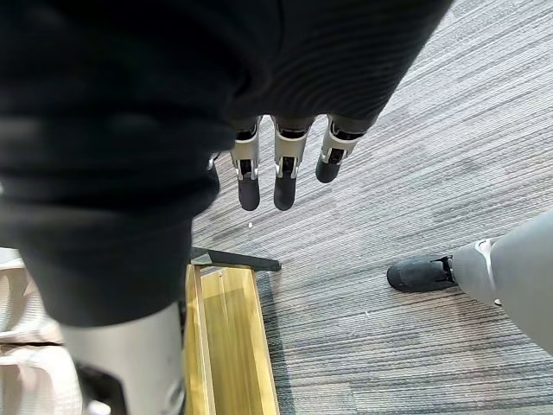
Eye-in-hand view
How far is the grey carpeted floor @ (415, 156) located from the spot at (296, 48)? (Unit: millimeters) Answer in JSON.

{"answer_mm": 533}

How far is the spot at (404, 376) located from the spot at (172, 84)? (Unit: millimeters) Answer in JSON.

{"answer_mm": 552}

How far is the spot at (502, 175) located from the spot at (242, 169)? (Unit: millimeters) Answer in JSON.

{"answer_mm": 491}

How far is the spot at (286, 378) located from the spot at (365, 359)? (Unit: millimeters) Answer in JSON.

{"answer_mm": 169}

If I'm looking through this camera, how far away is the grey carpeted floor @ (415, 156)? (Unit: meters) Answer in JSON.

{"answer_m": 0.501}

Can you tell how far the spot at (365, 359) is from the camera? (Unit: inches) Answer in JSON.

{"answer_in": 18.6}

